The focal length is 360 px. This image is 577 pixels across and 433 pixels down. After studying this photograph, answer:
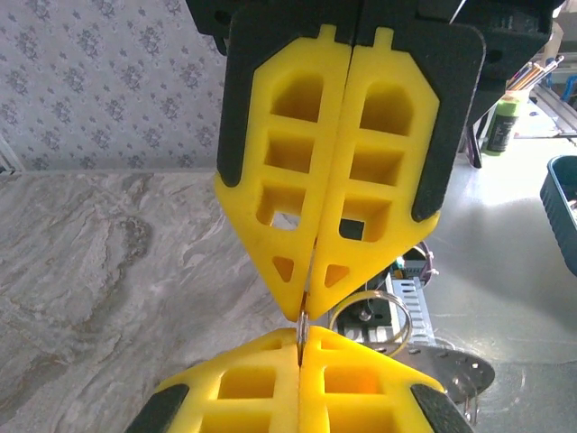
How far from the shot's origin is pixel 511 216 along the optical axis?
579 mm

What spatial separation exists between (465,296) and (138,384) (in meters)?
0.427

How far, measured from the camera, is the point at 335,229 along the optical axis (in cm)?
7.9

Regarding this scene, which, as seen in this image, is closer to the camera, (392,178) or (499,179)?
(392,178)

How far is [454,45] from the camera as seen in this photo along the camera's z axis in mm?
71

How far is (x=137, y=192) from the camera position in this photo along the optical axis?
67.1 centimetres

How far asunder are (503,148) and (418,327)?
442 millimetres

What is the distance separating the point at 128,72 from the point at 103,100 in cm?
8.9

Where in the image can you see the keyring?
(303, 325)

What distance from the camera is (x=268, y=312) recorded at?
1.544 ft

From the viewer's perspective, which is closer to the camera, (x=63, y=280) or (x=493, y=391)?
(x=493, y=391)

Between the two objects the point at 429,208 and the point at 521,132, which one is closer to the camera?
the point at 429,208

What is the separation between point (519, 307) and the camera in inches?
17.95

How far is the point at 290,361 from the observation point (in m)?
0.072

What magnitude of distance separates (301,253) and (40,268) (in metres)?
0.614

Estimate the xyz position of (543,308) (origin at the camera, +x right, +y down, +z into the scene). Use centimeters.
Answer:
(32.4, 11.9, 45.3)

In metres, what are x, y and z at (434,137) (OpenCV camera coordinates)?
(0.030, -0.017, 0.074)

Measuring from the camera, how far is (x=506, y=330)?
435mm
